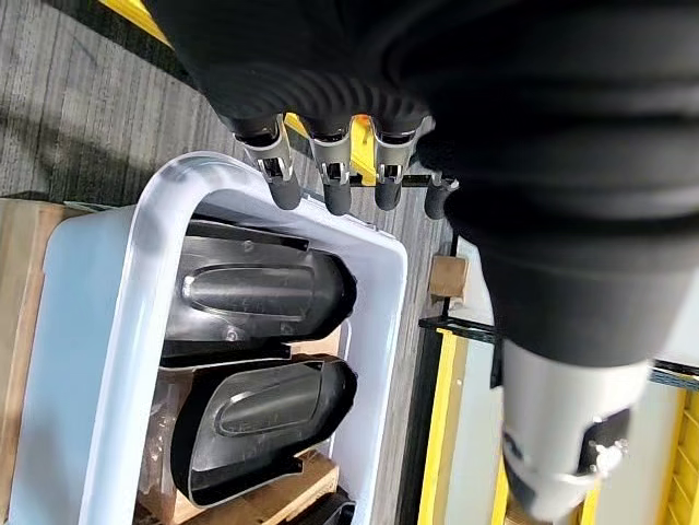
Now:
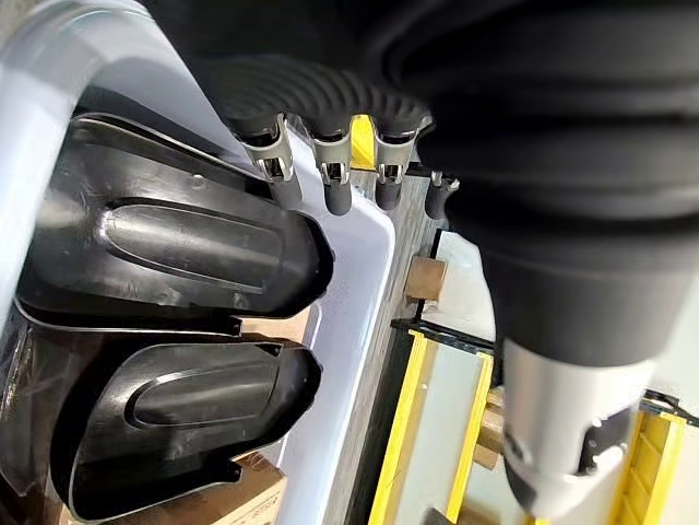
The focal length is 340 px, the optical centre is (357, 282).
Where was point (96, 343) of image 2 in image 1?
[189, 376]
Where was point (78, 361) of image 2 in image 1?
[177, 389]
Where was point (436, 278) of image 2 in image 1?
[458, 275]
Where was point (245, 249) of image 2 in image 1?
[286, 288]
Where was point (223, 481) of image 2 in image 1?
[289, 473]
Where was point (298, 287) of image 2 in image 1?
[329, 310]
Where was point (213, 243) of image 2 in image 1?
[263, 288]
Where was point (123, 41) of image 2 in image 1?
[208, 188]
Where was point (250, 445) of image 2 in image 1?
[306, 443]
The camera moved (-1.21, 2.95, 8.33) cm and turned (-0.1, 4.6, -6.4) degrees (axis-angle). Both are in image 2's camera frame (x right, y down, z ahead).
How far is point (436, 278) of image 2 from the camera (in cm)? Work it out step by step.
Same point in image 1: (458, 275)
Lens distortion: small
Corrected for the turn = (458, 275) rotated by (0.1, -4.6, 6.4) degrees = (429, 284)
Parallax in x = 429 - 436 = -7 px, too small to triangulate
Depth by eye: about 129.1 cm
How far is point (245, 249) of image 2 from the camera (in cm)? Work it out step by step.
Same point in image 1: (286, 288)
Lens distortion: small
Corrected for the turn = (286, 288) rotated by (0.1, -4.6, 6.4) degrees = (257, 278)
Parallax in y = 278 - 249 = 29 px
Pixels from centre = 278 - 282 = -4 px
Depth = (focal length * move down - pixels from centre * move ahead) / parallax = (340 * 2.95 - (-4) * 8.33) / 29 = (1003 - (-33.32)) / 29 = 1036.32 / 29 = 35.7 cm
